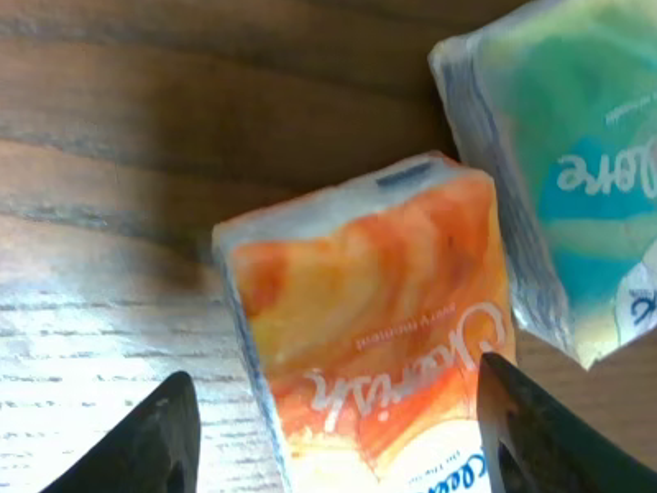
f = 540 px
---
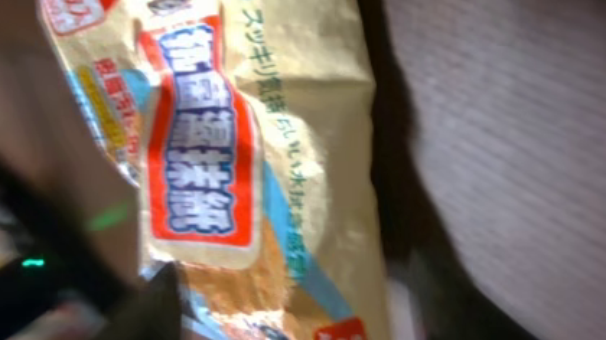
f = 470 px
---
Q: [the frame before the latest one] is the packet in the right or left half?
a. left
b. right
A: b
